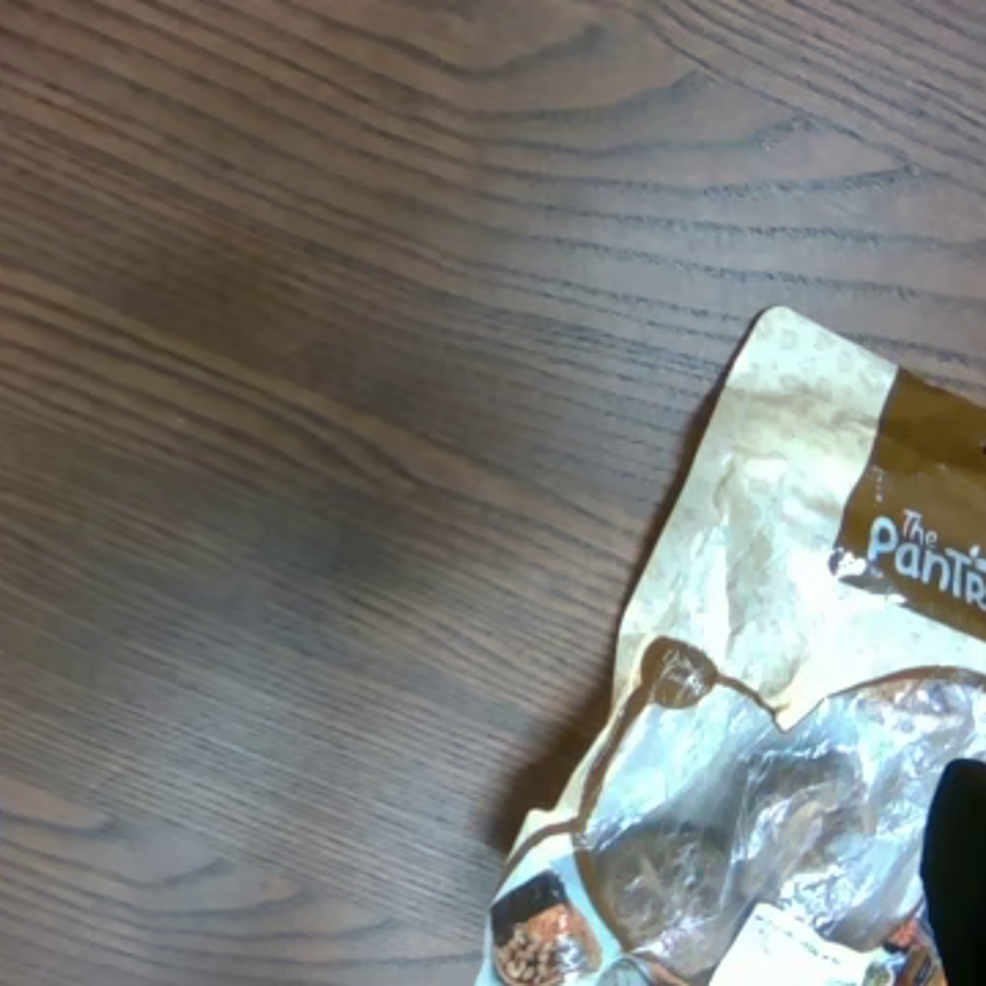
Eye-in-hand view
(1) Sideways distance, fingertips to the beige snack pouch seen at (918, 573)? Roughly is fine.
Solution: Right by 13 cm
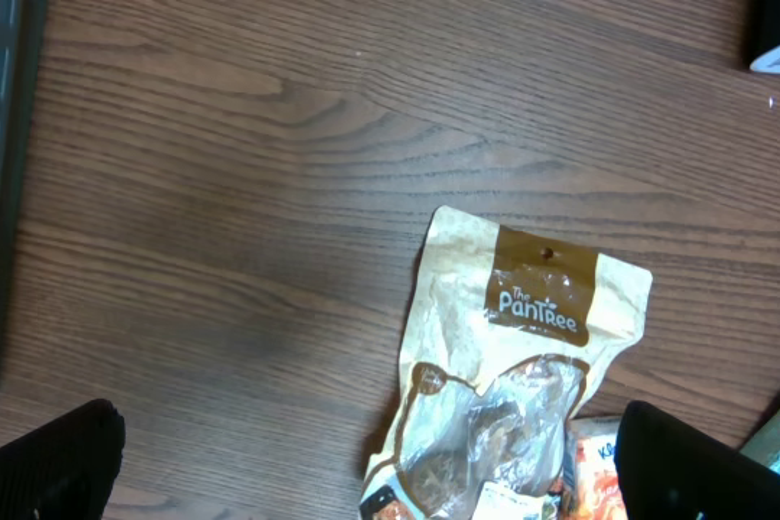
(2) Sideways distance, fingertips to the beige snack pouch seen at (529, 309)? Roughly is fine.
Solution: Right by 10 cm
